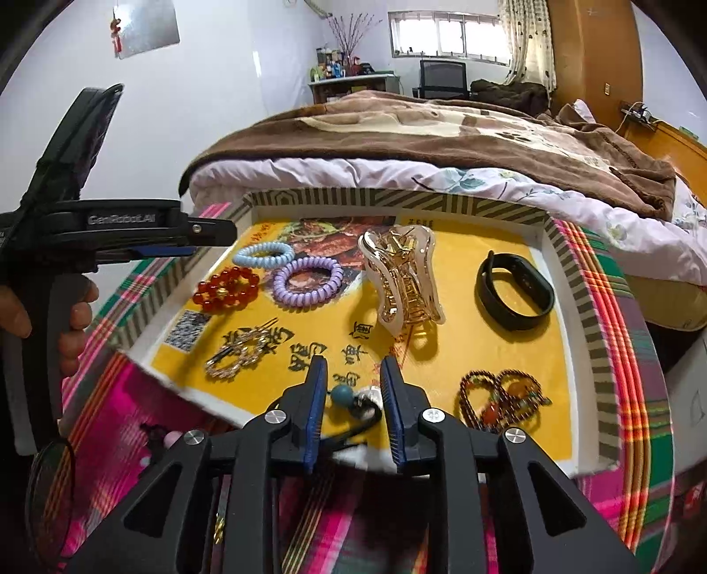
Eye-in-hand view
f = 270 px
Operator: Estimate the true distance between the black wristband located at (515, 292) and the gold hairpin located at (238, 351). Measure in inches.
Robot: 8.1
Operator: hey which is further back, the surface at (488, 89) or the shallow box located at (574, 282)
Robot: surface at (488, 89)
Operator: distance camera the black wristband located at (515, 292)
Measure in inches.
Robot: 7.2
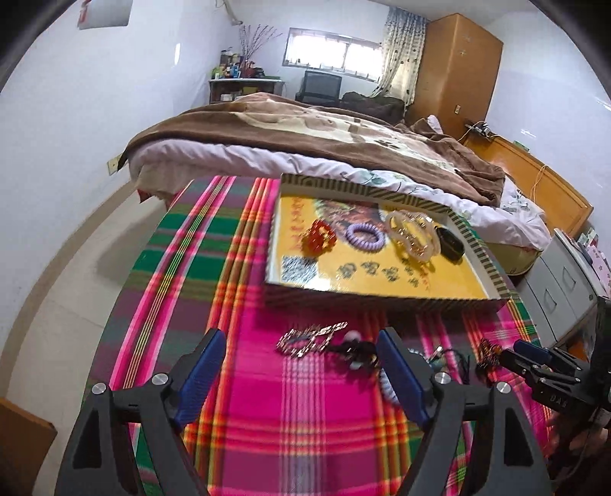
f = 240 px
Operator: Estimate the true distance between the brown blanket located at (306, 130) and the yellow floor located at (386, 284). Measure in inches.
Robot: 34.9
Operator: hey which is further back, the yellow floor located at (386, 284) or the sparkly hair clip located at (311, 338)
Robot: yellow floor
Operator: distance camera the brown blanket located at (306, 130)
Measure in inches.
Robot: 35.1
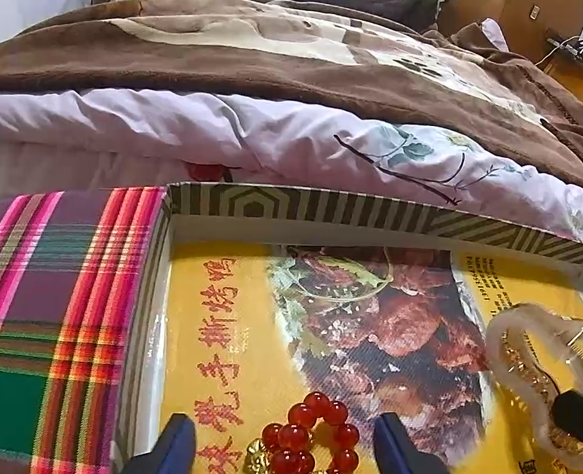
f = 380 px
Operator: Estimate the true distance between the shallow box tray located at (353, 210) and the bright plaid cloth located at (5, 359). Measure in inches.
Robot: 7.7
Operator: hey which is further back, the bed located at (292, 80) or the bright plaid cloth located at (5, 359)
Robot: bed
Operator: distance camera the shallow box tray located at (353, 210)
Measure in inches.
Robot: 8.1
